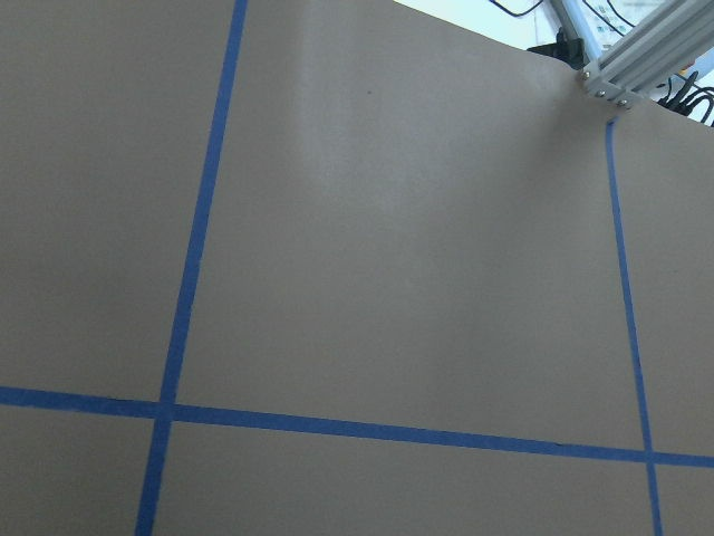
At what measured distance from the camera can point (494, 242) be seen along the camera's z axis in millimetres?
457

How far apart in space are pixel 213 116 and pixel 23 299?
0.598ft

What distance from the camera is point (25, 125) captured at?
1.117ft

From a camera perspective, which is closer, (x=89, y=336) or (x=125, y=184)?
(x=89, y=336)

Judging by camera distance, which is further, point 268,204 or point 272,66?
point 272,66

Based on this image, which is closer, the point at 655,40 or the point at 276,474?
the point at 276,474

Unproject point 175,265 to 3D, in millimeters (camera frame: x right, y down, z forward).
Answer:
(-122, -4, 349)

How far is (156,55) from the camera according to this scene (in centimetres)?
39.1

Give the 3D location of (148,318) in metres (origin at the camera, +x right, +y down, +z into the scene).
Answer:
(-0.134, 0.031, 0.332)

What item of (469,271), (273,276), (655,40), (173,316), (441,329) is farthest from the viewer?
(655,40)

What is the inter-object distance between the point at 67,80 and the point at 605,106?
0.522 m

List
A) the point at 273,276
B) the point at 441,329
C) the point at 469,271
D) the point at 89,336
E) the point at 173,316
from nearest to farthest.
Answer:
the point at 89,336 → the point at 173,316 → the point at 273,276 → the point at 441,329 → the point at 469,271

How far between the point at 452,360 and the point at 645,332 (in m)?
0.218

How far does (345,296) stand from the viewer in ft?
1.274

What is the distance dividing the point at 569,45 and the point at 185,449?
0.672 m

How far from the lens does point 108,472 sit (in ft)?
0.979

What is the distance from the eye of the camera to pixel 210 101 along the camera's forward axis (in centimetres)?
39.6

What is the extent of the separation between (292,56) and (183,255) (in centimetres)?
20.0

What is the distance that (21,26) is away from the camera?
14.15 inches

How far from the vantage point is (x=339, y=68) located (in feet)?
1.483

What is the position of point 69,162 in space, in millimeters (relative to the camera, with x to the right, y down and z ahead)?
(-191, -72, 344)

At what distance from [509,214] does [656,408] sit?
0.219 m

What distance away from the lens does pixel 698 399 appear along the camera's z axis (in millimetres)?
492
